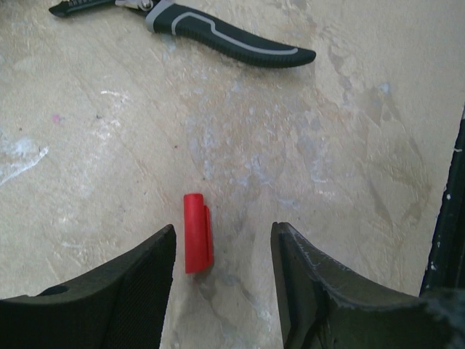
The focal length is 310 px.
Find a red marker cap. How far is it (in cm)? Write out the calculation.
Position in the image: (198, 239)
Edge pixels: (196, 193), (199, 270)
Size in the image = sqrt((199 - 196)^2 + (270 - 193)^2) = 77 px
Real size: about 4.1 cm
Distance from the camera = focal length * real size / size in the image = 310 * 4.1 / 77 = 16.5 cm
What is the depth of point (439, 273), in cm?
18.9
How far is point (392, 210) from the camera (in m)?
0.20
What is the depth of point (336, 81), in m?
0.21
